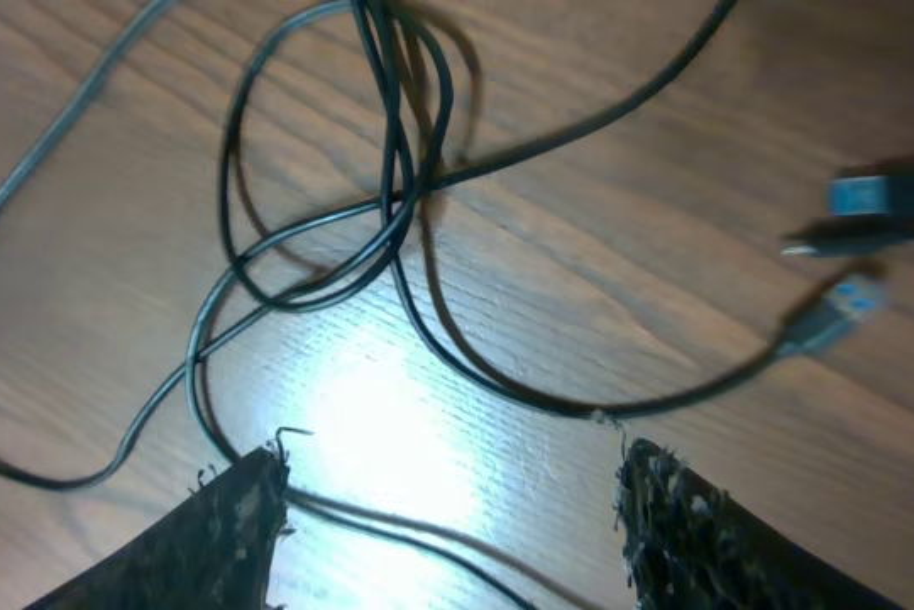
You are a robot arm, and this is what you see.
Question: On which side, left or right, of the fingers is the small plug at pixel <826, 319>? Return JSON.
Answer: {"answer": "right"}

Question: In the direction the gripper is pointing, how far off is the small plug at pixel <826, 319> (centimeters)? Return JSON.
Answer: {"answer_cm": 10.3}

